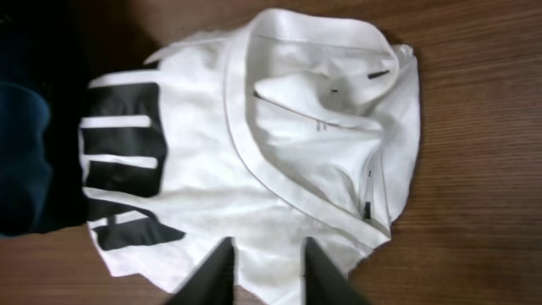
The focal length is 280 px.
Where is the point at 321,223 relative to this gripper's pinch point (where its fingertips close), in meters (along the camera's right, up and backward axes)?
(0.031, -0.008, -0.069)

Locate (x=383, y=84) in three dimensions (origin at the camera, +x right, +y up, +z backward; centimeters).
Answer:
(7.2, 4.5, -17.7)

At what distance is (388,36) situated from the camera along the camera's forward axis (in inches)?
7.52

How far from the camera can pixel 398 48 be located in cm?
18.3

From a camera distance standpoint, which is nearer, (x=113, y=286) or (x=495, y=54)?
(x=495, y=54)

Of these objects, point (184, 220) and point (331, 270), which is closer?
point (331, 270)

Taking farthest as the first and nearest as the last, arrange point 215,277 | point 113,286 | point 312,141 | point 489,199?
point 113,286
point 489,199
point 312,141
point 215,277

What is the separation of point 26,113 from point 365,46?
232 millimetres

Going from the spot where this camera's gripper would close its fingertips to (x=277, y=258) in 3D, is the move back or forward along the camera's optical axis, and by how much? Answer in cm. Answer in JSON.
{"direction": "forward", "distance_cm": 7.7}

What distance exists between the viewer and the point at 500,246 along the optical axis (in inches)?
7.48

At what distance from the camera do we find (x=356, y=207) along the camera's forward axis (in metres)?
0.169

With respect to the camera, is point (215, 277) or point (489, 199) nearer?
point (215, 277)

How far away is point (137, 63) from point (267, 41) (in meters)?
0.140

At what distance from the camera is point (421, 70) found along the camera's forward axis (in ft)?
0.618

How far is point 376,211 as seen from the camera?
0.593 feet

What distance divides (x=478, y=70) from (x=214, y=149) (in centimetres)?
18.0

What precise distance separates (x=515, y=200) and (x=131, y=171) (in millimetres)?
265

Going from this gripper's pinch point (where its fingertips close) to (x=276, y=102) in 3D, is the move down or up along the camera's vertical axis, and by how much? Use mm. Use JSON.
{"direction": "up", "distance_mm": 64}

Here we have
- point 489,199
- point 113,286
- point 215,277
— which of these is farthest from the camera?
point 113,286

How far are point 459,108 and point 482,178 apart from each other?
0.051m

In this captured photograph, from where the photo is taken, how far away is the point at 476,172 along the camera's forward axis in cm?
18.8

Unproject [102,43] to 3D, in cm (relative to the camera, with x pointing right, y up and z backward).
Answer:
(-15.8, 10.3, -25.5)

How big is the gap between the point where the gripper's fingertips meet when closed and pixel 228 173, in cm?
8.6

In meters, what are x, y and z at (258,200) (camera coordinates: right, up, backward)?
(-0.008, -0.028, -0.168)

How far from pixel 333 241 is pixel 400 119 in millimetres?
95

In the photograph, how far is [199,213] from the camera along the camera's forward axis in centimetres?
17.9

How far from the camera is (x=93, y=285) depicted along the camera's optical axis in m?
0.301
